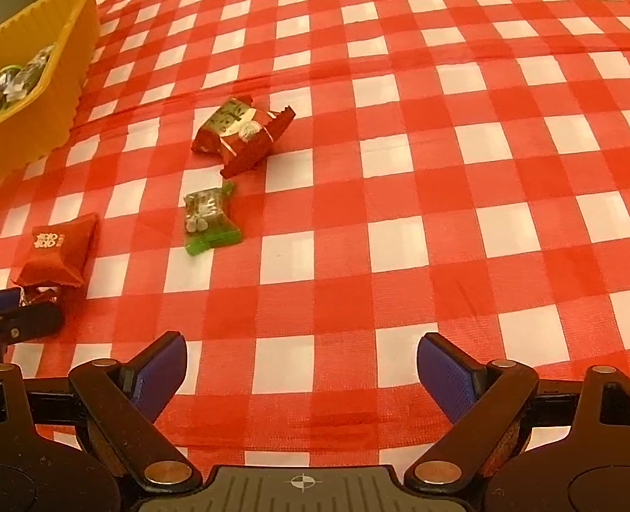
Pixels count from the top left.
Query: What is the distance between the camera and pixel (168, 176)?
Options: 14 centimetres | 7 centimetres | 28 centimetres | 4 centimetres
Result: 28 centimetres
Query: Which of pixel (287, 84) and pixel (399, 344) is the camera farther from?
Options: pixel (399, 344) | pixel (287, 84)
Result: pixel (287, 84)
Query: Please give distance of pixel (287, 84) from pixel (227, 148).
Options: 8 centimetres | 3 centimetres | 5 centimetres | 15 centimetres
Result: 8 centimetres
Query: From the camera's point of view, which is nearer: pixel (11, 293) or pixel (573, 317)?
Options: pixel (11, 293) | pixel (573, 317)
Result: pixel (573, 317)
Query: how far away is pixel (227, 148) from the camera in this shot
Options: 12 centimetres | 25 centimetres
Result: 25 centimetres
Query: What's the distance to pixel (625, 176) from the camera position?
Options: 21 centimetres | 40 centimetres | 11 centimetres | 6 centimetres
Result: 21 centimetres
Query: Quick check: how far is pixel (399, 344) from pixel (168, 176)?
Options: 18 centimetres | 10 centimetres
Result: 18 centimetres
